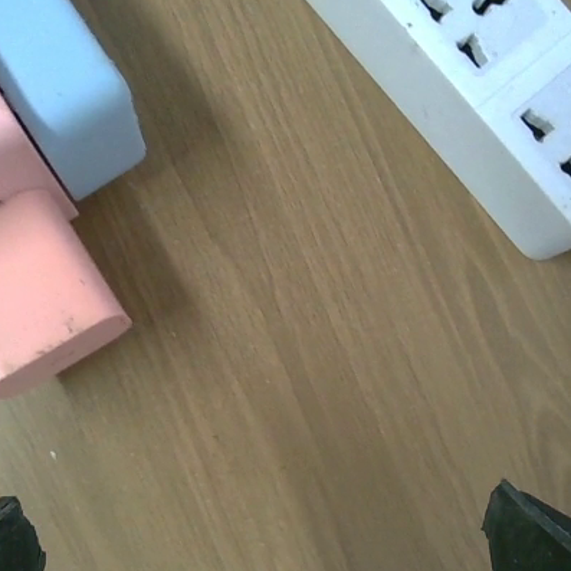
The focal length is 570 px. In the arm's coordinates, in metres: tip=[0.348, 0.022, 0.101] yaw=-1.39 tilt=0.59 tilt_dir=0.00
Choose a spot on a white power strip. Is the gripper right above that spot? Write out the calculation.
White power strip: at (495, 72)
Spot straight below the gripper: (229, 468)
Gap right in the image ≈ 0.080 m
Gap up in the image ≈ 0.123 m
Image right, in the arm's axes = (cos(yaw), sin(yaw)) = (cos(-1.39), sin(-1.39)) = (0.180, -0.984)
Image up, in the arm's axes = (-sin(yaw), cos(yaw)) = (0.984, 0.180)
Move = gap right · image right + gap up · image up = 0.080 · (0.180, -0.984) + 0.123 · (0.984, 0.180) = (0.135, -0.057) m
New position = tip + move = (0.348, 0.022) + (0.135, -0.057) = (0.483, -0.035) m
Length of the move = √(0.135² + (-0.057)²) = 0.147 m
Lined up (within 0.02 m)? 0.147 ≥ 0.02, so no
